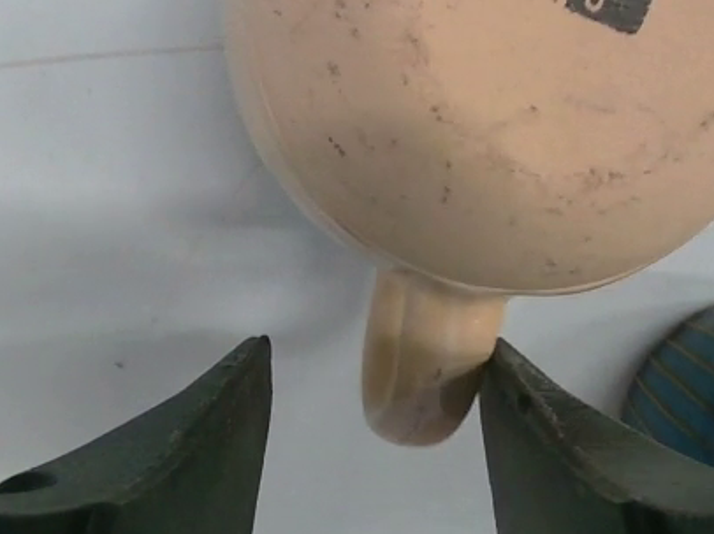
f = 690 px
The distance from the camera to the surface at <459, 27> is 0.086m.
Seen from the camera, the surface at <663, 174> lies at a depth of 0.092m.
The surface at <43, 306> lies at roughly 0.183m from the camera.
